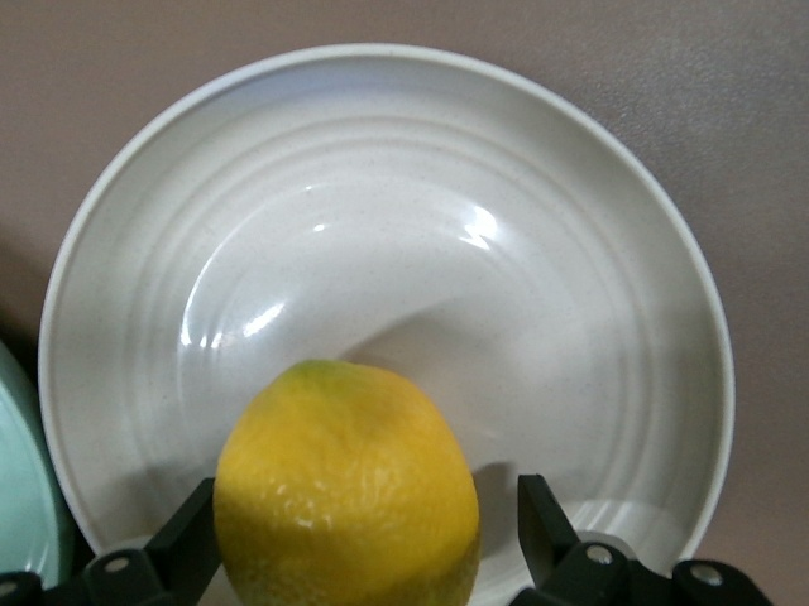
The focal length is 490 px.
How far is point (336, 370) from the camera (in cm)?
12.0
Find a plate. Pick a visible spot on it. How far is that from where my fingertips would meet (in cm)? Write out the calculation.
Where the fingertips would meet: at (375, 482), depth: about 16.4 cm
Plate: at (379, 190), depth: about 14.6 cm
Forward = object depth - fingertip depth = 14.6 - 16.4 = -1.8 cm
Right of the fingertips: about 0.3 cm
Down from the fingertips: about -9.4 cm
Straight-line distance = sqrt(forward^2 + right^2 + down^2) = sqrt((-1.8)^2 + 0.3^2 + (-9.4)^2) = 9.6 cm
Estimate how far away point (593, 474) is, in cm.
14.9
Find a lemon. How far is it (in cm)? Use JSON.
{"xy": [346, 487], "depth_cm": 10.2}
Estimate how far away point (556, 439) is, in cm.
15.2
